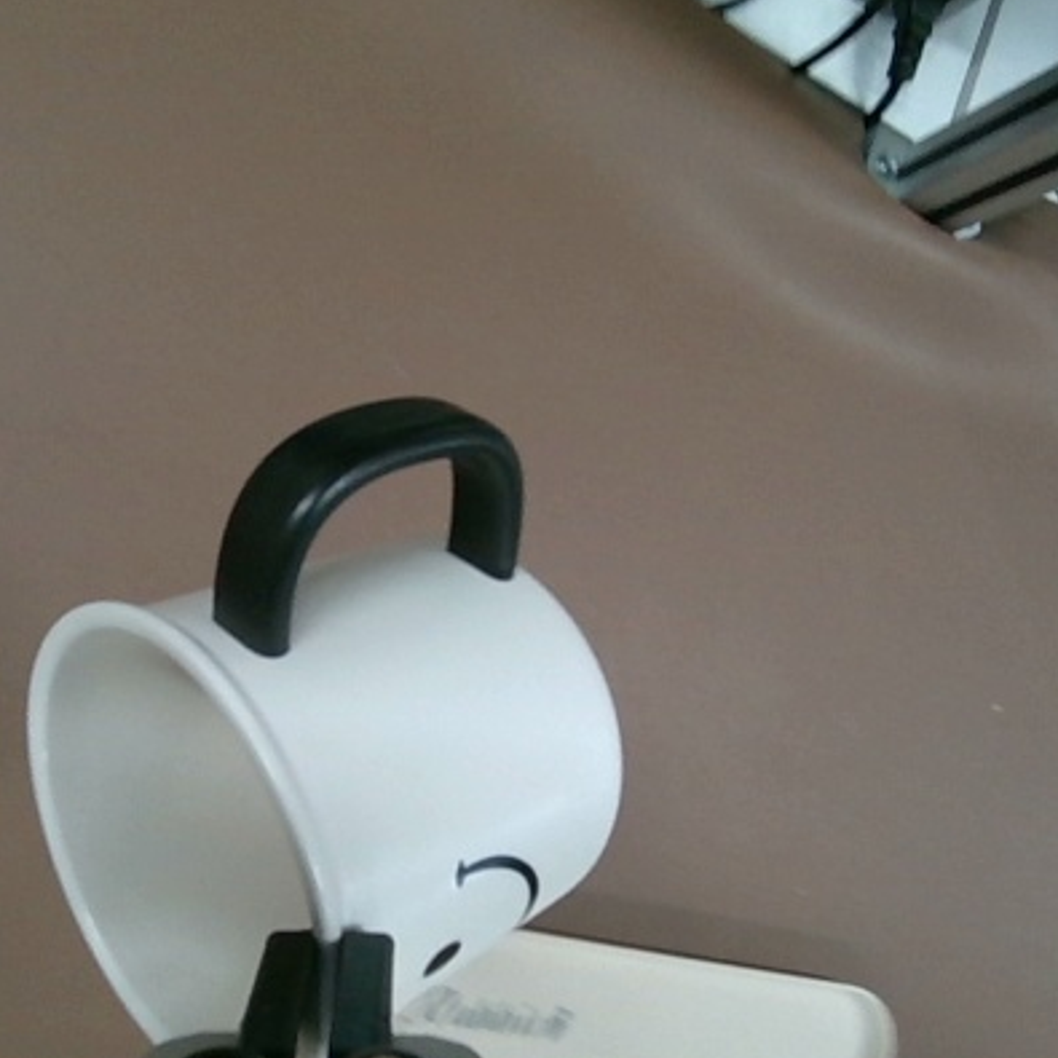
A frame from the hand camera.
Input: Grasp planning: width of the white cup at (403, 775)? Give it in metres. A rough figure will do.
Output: 0.11 metres
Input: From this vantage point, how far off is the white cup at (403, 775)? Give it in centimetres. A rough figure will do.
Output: 15 centimetres
